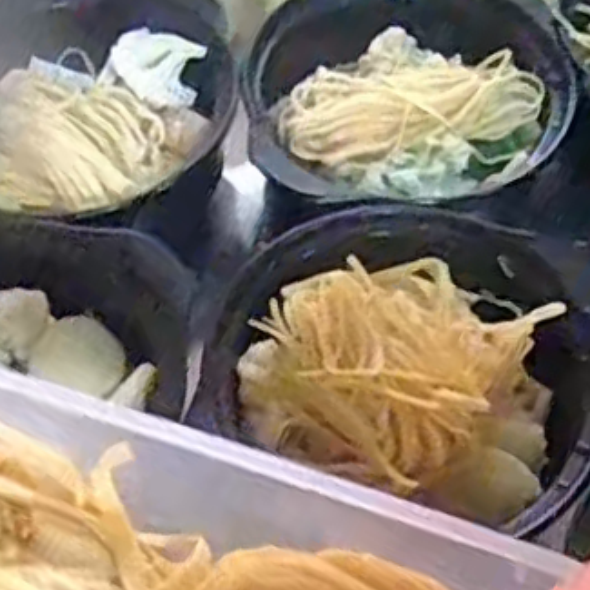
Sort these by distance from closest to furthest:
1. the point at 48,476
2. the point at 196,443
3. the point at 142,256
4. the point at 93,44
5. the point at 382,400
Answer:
the point at 196,443
the point at 48,476
the point at 382,400
the point at 142,256
the point at 93,44

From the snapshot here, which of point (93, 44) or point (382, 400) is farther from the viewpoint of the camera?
point (93, 44)

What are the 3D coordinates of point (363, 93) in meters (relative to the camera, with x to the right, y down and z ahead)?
(0.037, -0.108, 0.556)

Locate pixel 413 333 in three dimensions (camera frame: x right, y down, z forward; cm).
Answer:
(5.4, 1.7, 47.2)

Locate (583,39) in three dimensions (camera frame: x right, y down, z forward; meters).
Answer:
(0.169, -0.150, 0.606)

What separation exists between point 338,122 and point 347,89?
0.02 metres

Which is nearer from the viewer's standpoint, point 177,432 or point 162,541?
point 177,432

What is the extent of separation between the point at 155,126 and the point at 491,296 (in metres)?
0.21

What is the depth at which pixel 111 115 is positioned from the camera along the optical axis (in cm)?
58.2

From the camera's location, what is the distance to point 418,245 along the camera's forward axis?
526 millimetres

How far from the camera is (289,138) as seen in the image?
0.56 metres

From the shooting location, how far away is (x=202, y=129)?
0.59m

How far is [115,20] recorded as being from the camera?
62.2cm

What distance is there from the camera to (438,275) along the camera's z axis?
51.7cm

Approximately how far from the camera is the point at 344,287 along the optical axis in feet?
1.55

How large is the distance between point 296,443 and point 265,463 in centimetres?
17.6

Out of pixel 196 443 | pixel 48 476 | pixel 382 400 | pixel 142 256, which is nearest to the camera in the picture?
pixel 196 443

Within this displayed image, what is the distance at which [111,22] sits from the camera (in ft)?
2.04

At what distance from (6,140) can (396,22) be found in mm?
241

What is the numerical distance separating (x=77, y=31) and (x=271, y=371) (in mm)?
272

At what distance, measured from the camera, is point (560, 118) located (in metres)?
0.57

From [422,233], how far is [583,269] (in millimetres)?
84

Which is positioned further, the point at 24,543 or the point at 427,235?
the point at 427,235
